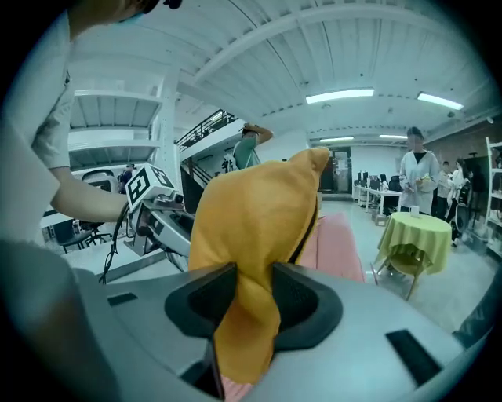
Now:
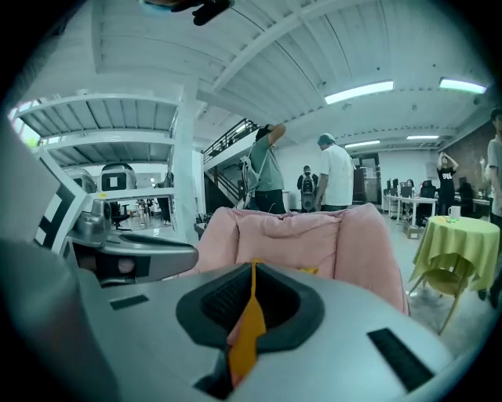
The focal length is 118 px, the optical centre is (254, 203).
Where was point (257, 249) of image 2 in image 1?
hidden
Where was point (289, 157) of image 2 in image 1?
[267, 149]
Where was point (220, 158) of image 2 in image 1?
[195, 149]
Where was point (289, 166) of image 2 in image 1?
[266, 158]
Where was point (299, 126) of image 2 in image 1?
[277, 119]
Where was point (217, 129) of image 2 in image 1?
[191, 118]
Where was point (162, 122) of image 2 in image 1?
[141, 118]
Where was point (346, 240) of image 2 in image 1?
[324, 239]
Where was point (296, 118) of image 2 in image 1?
[275, 113]
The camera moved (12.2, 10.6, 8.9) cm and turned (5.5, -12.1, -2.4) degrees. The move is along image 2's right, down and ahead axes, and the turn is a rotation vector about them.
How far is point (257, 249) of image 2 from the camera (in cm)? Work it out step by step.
Same point in image 1: hidden, so can't triangulate
Depth ≈ 40.0 cm
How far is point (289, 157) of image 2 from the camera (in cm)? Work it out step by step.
Same point in image 1: (267, 149)
Lens distortion: small
Corrected for the turn = (267, 149) rotated by (-5.5, 12.1, 2.4) degrees = (294, 161)
Disparity in x = 294 - 289 = 5 px, too small to triangulate
Depth ≈ 392.3 cm
